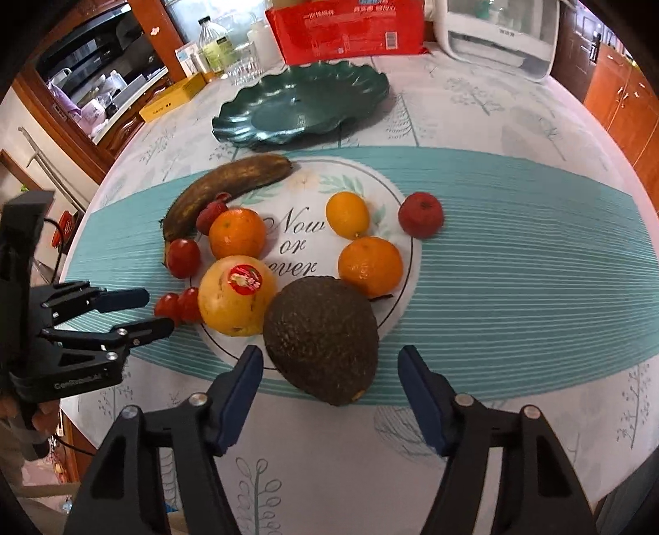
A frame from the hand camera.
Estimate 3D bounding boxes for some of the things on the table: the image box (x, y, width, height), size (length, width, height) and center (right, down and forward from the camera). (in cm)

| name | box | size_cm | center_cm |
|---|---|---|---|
| dark avocado | [263, 276, 116, 130] | [5.9, 5.5, 5.4] | [0.0, 4.1, 13.3] |
| dark red round fruit | [398, 192, 46, 47] | [3.1, 2.8, 2.7] | [6.5, -3.4, 17.0] |

